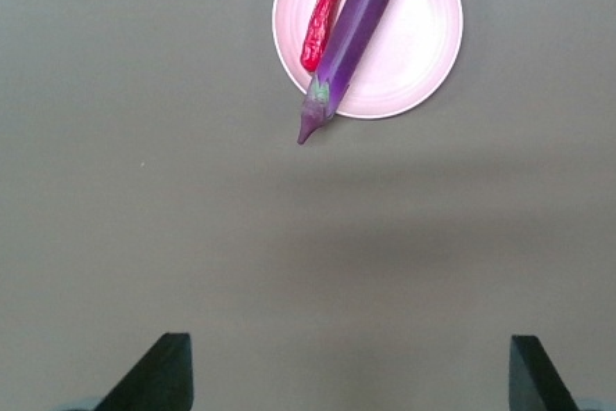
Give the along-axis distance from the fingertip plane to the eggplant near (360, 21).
roughly 0.378 metres

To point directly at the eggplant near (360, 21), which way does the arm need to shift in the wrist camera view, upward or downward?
up

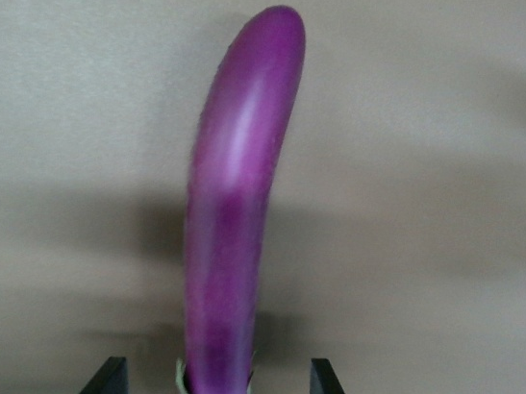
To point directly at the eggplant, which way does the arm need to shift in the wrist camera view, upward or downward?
up

